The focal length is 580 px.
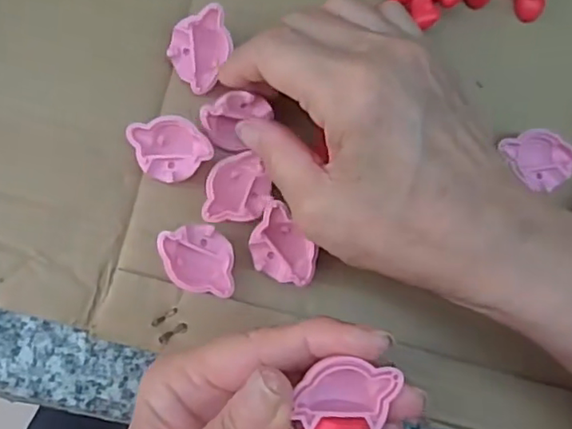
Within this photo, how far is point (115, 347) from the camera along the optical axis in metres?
0.258

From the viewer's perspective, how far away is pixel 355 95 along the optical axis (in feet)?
0.619

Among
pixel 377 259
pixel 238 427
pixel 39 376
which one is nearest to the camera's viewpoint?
pixel 238 427

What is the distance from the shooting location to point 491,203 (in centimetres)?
20.5

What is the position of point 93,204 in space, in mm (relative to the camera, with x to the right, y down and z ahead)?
(-87, -5, 257)

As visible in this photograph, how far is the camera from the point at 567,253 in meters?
0.208

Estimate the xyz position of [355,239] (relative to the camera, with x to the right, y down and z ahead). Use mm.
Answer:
(24, 9, 211)

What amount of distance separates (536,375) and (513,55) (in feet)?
0.504

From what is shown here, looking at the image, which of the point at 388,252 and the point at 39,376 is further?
the point at 39,376

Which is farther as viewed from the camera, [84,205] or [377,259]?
[84,205]

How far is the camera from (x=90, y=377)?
10.01 inches

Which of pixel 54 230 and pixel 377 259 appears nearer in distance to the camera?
pixel 377 259

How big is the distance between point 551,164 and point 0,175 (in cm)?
25.0

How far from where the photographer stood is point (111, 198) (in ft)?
0.851

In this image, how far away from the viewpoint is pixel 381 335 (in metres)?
0.193

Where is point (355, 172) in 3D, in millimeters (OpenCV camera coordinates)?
(23, -14, 200)

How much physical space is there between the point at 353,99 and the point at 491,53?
0.141 metres

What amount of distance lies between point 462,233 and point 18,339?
19.0cm

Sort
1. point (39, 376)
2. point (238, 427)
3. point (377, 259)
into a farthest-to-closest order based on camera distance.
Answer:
point (39, 376)
point (377, 259)
point (238, 427)

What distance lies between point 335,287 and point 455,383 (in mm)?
68

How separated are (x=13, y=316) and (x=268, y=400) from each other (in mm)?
138

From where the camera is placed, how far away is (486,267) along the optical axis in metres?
0.201

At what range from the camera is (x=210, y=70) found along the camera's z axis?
25.8 cm
